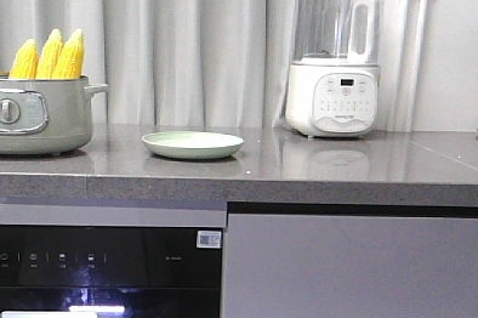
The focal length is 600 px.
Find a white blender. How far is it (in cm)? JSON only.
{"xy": [333, 58], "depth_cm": 140.4}
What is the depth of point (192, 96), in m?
1.532
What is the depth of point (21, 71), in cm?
115.3
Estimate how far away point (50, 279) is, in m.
1.015
